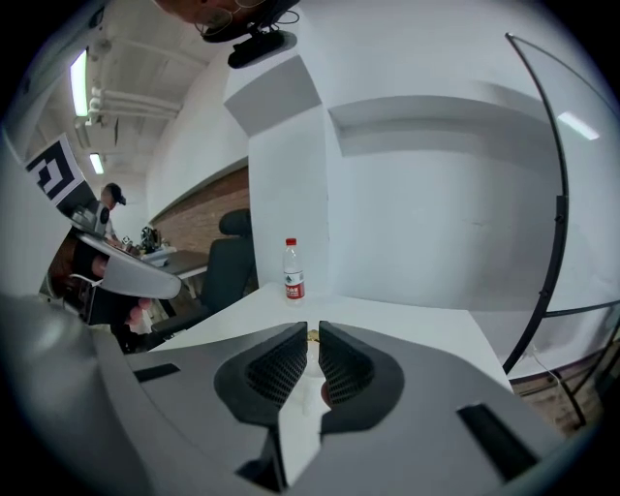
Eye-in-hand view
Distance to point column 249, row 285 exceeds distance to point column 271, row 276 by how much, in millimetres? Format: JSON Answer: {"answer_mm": 203}
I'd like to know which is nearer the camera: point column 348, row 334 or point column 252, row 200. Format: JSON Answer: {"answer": "point column 348, row 334"}
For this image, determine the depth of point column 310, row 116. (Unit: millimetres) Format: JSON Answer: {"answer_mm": 428}
